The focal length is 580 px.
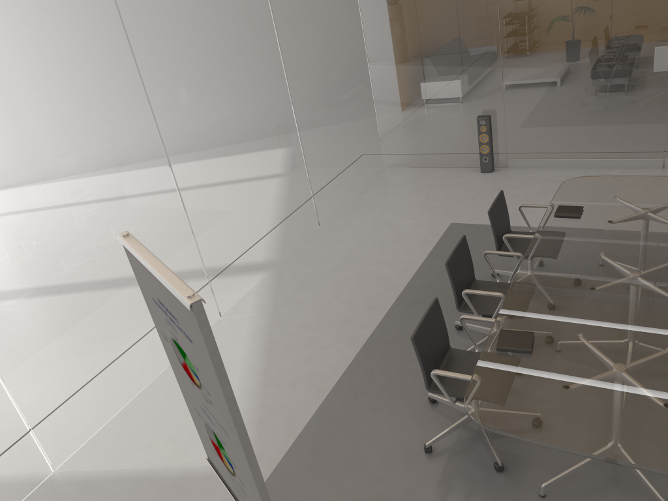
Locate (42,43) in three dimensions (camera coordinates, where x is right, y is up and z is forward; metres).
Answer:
(-1.87, 1.33, 3.70)

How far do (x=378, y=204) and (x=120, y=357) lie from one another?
3660 mm

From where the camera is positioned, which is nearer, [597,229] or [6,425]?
[6,425]

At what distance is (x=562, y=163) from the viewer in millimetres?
6915

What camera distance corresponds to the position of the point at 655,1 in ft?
18.7

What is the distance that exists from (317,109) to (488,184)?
223 centimetres

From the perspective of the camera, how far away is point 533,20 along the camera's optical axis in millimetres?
6315

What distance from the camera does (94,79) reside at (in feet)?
13.3

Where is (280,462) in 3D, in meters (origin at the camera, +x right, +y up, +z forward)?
(-0.34, -1.35, 3.69)

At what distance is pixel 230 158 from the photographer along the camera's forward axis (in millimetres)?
5342

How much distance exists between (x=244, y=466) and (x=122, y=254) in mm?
2993

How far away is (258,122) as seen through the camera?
18.6ft

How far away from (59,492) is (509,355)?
9.96 ft

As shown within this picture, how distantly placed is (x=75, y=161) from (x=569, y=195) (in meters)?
3.72

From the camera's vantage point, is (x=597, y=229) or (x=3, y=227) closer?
(x=3, y=227)

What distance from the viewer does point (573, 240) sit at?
4016 millimetres

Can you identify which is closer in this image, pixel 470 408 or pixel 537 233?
pixel 470 408

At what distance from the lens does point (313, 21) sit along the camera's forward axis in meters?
6.35

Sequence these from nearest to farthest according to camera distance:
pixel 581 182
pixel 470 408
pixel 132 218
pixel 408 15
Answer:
1. pixel 470 408
2. pixel 132 218
3. pixel 581 182
4. pixel 408 15

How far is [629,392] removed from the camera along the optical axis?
2.71 meters

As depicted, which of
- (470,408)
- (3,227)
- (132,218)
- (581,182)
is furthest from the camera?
(581,182)

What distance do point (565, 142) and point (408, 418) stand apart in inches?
173

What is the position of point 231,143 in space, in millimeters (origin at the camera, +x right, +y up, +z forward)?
(-948, 984, 5336)
